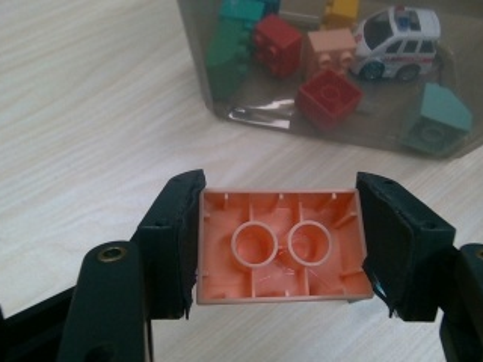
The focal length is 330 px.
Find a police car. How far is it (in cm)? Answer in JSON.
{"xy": [397, 33], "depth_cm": 13.6}
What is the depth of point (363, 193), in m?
0.093
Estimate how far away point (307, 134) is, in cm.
23.7
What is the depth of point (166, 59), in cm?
26.3
